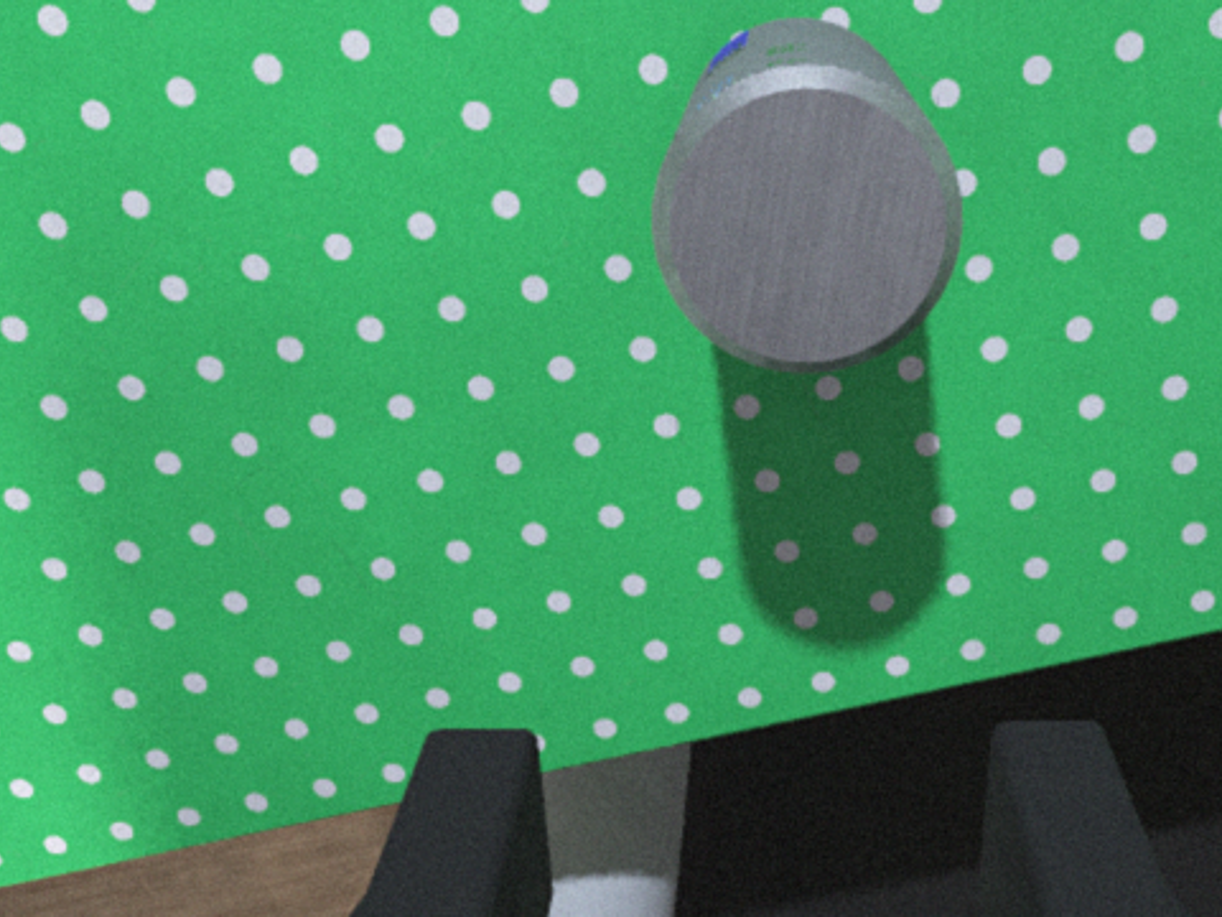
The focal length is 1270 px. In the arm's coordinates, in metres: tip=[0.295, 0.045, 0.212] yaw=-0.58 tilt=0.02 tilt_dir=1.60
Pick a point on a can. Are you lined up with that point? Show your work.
Can: pixel (805, 202)
Spot straight below the gripper: (771, 240)
Offset right in the picture ≈ 0.007 m
Offset up in the picture ≈ 0.008 m
Picture right, in the arm's axes = (cos(yaw), sin(yaw)) = (cos(-0.58), sin(-0.58)) = (0.836, -0.548)
Picture up, in the arm's axes = (-sin(yaw), cos(yaw)) = (0.548, 0.836)
Move = offset right × picture right + offset up × picture up = 0.007 × (0.836, -0.548) + 0.008 × (0.548, 0.836) = (0.010, 0.003) m
New position = tip + move = (0.295, 0.045) + (0.010, 0.003) = (0.305, 0.048) m
Length of the move = √(0.010² + 0.003²) = 0.010 m
Lined up (within 0.02 m)? 0.010 < 0.02, so yes
